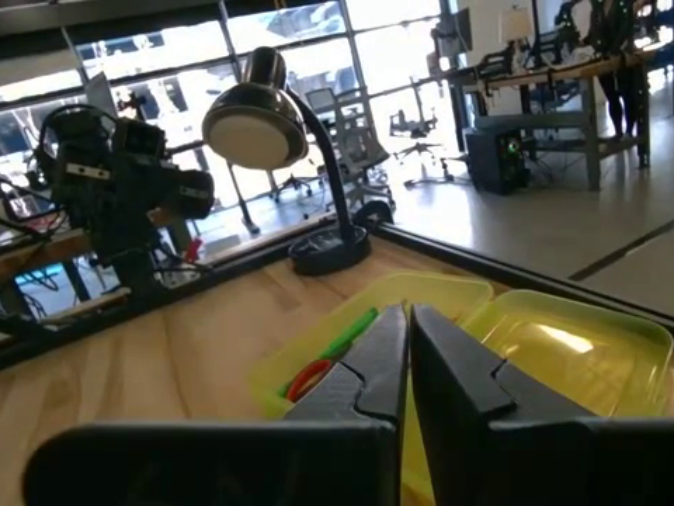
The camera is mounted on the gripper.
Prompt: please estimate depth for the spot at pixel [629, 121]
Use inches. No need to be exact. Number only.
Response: 129

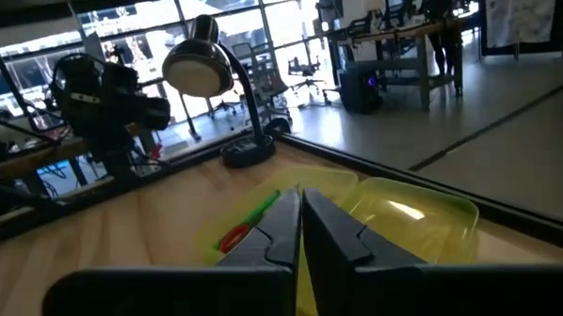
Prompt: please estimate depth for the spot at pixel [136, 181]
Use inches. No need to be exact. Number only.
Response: 28

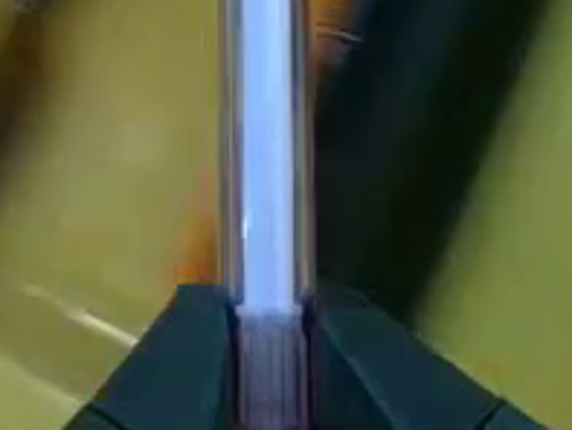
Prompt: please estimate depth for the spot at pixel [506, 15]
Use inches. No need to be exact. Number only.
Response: 6

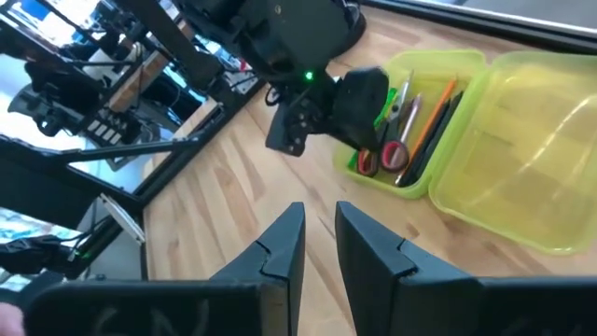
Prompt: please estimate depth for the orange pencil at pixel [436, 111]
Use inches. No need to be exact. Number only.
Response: 16

